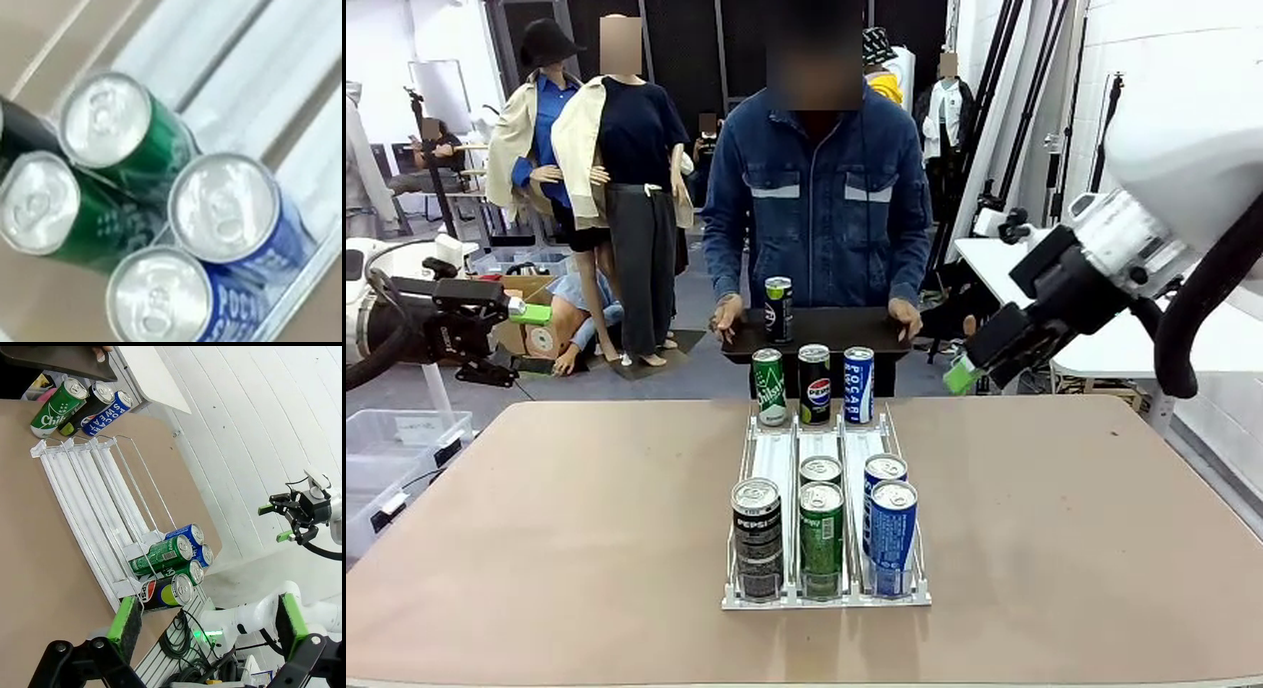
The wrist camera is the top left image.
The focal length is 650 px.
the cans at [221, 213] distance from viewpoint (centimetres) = 28.6
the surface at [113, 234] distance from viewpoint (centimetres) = 34.9
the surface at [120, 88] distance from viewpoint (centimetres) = 32.4
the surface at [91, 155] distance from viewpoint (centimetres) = 31.6
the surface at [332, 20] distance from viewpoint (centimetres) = 43.9
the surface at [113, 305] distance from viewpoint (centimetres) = 29.2
